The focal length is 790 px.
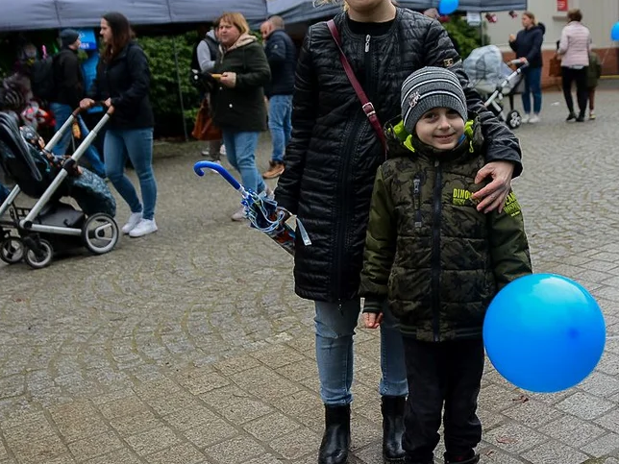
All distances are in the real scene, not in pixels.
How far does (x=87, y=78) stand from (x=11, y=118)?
179 inches

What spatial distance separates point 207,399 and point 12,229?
4.43 metres

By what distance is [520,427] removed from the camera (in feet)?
11.0

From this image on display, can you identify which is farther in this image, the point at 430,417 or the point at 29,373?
the point at 29,373

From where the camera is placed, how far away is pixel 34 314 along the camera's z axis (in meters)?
5.64

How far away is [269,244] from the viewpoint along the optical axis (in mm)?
6984

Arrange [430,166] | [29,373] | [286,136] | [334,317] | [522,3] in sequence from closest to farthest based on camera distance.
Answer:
[430,166] < [334,317] < [29,373] < [286,136] < [522,3]

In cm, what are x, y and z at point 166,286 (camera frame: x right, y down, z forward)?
(-106, 41, 601)

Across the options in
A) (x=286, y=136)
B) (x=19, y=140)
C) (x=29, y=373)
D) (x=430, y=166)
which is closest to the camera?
(x=430, y=166)

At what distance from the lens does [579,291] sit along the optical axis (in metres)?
2.39

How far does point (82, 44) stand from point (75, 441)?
27.0 feet

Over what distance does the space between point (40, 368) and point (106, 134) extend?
3.48 meters

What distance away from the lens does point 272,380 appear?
4073 mm

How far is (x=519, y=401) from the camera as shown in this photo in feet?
11.8

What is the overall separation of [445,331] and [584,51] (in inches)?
480

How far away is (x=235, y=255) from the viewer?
6.76m

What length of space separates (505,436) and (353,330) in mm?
842

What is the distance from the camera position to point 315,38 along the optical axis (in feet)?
9.49

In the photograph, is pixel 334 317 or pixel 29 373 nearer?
pixel 334 317

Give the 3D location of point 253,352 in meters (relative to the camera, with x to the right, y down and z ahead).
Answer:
(-0.31, 0.68, 4.51)

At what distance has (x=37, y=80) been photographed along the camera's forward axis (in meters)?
10.7

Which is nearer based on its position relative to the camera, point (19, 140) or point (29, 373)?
point (29, 373)

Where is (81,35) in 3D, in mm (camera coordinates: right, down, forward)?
(-3099, -2689, 11087)
